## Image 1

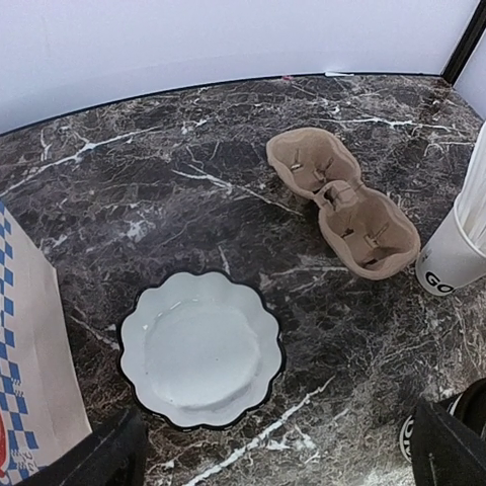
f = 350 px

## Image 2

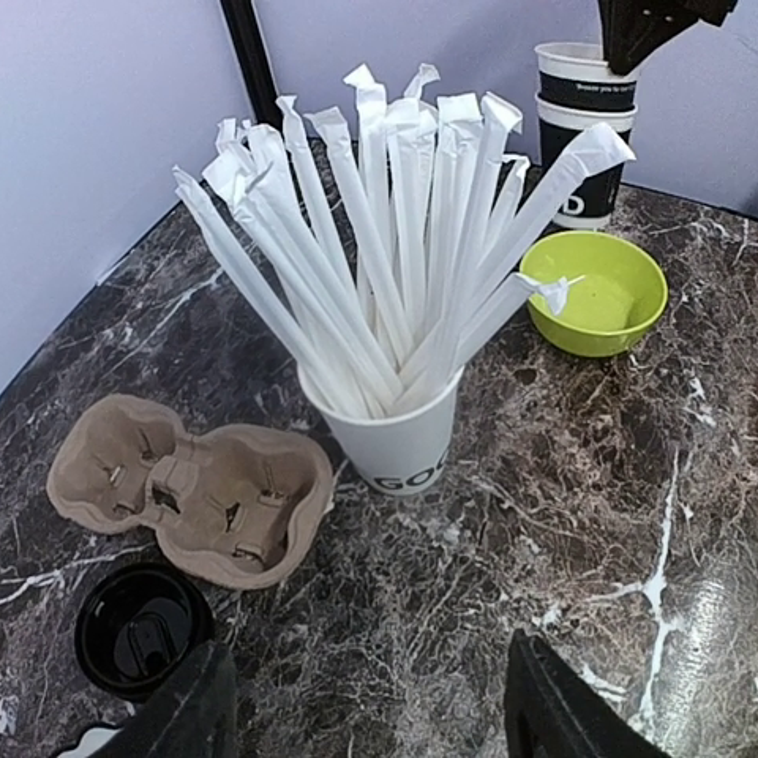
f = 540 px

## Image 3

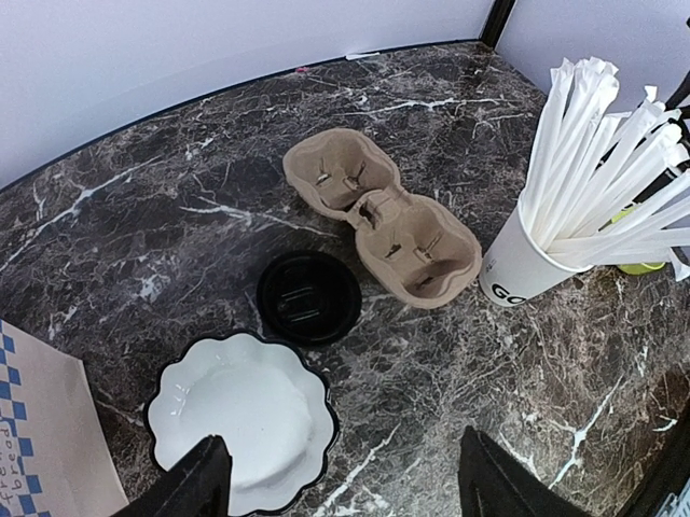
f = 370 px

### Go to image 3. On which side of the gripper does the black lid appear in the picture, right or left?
left

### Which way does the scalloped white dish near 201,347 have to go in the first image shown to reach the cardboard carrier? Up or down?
up

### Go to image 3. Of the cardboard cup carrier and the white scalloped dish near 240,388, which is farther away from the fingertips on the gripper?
cardboard cup carrier

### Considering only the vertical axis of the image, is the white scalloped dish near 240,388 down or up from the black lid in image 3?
down

